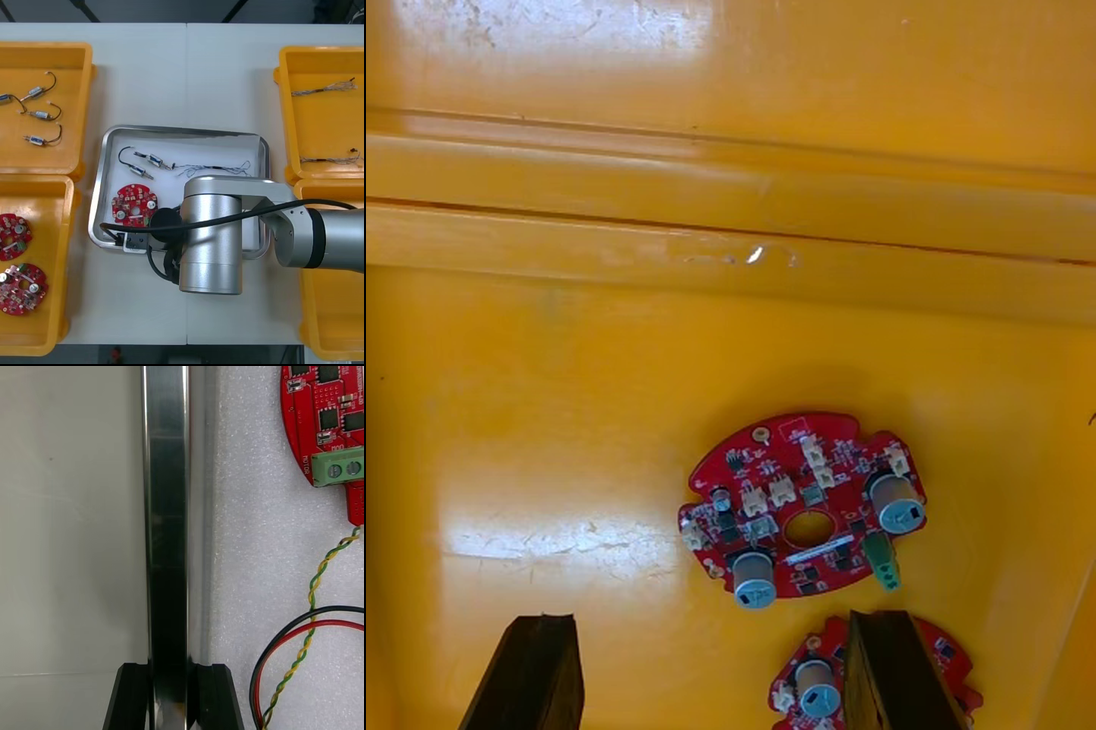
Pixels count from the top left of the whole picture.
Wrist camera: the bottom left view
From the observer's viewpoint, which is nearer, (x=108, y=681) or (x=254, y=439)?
(x=254, y=439)

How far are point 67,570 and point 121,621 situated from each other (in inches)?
1.14

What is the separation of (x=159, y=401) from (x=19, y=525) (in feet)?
0.238

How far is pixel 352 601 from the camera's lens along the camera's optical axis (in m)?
0.111

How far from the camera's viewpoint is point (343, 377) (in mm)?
86

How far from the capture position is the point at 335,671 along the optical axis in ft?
0.392

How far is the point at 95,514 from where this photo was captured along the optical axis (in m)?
0.107

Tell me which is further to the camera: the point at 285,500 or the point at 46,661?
the point at 46,661

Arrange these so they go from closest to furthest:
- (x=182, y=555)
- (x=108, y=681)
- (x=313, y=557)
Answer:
(x=182, y=555), (x=313, y=557), (x=108, y=681)

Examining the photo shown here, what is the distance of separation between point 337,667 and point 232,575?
5.6cm

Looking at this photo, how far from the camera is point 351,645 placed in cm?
11.6

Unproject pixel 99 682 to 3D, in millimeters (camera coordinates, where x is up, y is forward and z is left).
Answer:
(-56, 128, 35)

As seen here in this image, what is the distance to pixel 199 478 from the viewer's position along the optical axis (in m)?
0.099

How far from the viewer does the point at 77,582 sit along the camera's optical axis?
11.5cm

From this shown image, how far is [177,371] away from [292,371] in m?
0.041

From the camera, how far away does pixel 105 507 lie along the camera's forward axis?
107 millimetres

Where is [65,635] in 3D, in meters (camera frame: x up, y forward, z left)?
(-0.035, 0.122, 0.047)
